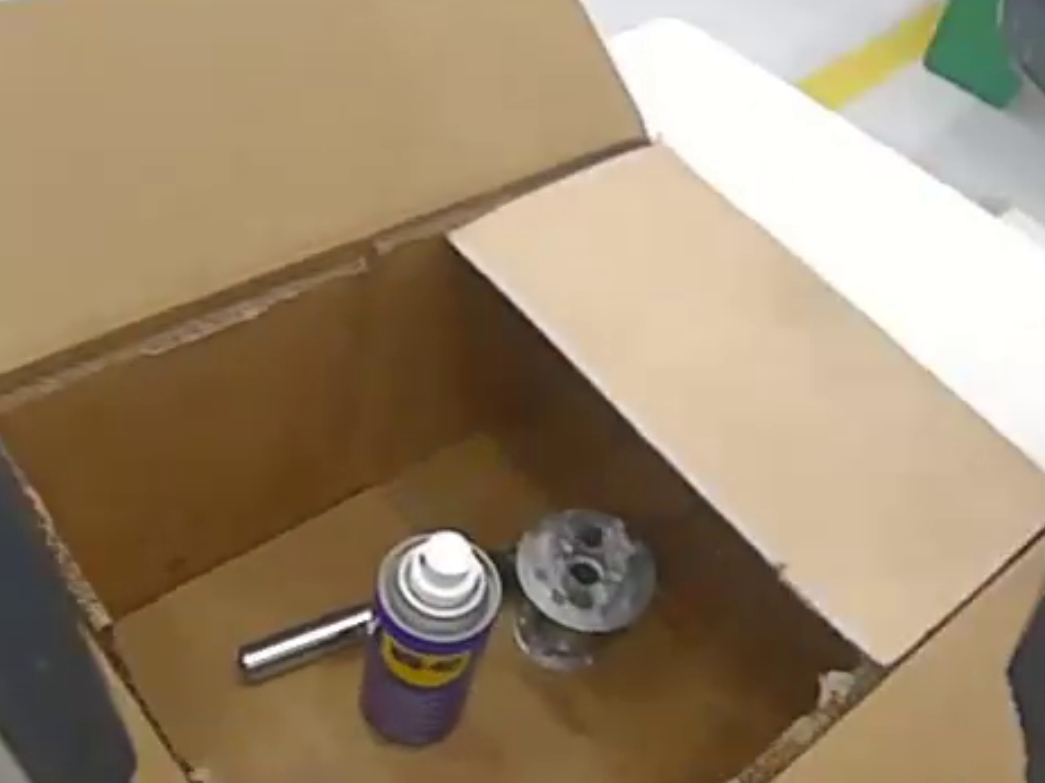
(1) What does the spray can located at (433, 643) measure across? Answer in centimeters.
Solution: 4.2 cm
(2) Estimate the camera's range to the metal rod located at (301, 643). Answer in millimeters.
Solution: 460 mm
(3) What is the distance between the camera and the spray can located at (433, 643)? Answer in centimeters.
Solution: 37.7 cm
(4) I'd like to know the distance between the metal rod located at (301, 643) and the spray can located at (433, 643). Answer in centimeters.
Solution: 10.6 cm
